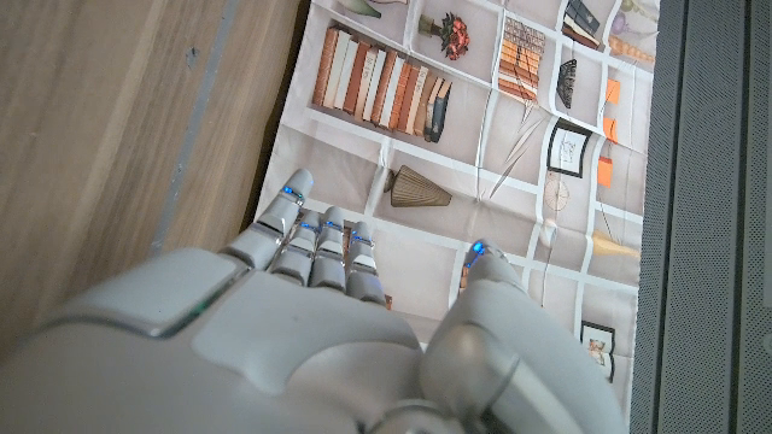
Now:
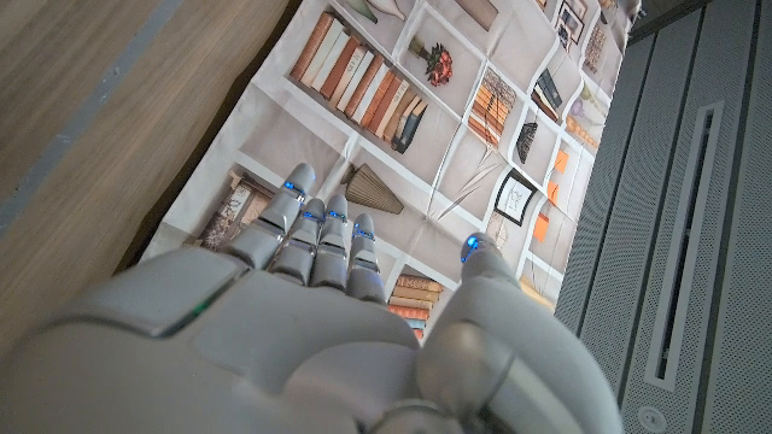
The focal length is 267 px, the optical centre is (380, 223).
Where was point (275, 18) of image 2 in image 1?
[285, 52]
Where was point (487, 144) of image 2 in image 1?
[525, 101]
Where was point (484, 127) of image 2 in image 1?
[517, 84]
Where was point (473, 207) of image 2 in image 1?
[524, 174]
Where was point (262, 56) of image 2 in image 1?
[282, 93]
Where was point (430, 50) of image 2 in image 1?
[440, 23]
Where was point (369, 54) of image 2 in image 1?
[381, 53]
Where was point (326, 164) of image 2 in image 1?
[366, 178]
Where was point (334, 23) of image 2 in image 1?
[340, 35]
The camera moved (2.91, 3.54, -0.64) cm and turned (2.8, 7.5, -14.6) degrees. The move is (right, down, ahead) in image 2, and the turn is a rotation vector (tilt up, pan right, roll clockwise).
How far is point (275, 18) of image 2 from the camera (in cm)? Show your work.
Same point in image 1: (285, 52)
Lens distortion: small, but non-square pixels can throw off triangulation
Estimated depth ≈ 45.5 cm
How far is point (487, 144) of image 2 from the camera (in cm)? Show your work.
Same point in image 1: (525, 101)
Lens distortion: small, but non-square pixels can throw off triangulation
Estimated depth ≈ 63.1 cm
